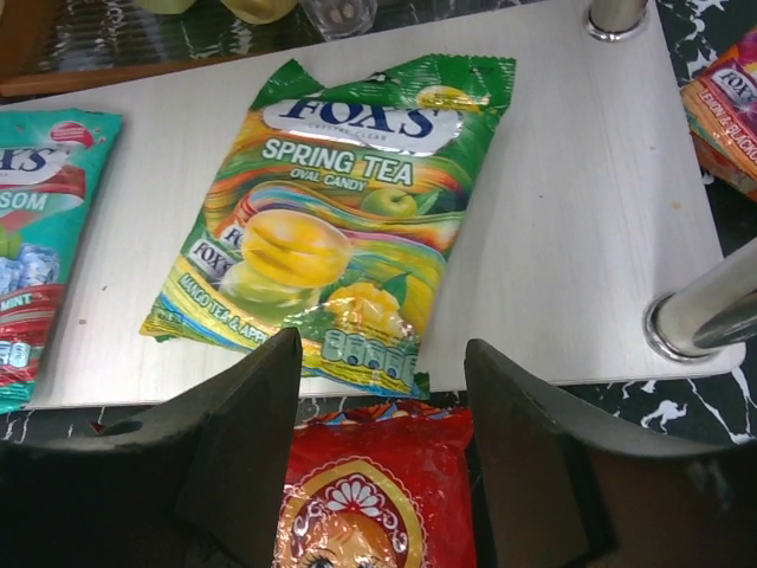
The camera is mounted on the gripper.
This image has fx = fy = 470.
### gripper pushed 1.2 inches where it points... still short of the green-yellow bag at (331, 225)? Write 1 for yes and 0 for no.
1

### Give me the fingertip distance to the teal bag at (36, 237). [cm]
roughly 20.7 centimetres

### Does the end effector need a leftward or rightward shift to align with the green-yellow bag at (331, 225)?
left

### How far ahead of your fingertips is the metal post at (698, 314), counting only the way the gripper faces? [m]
roughly 0.012 metres

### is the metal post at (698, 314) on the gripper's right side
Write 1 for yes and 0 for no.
1

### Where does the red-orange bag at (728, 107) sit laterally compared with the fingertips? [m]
0.186 metres right

